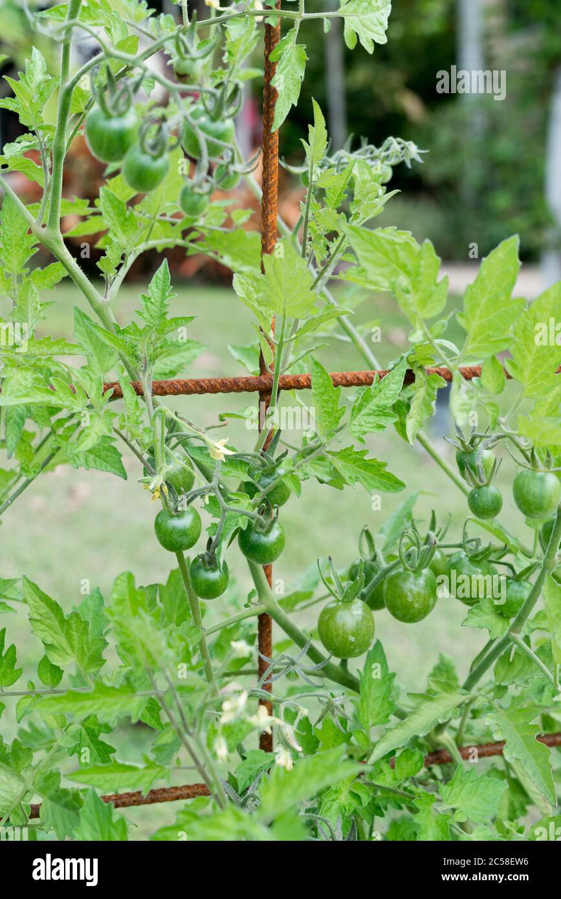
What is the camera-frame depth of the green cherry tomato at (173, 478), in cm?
106.3
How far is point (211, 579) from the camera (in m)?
1.070
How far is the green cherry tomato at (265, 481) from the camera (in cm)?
108.4
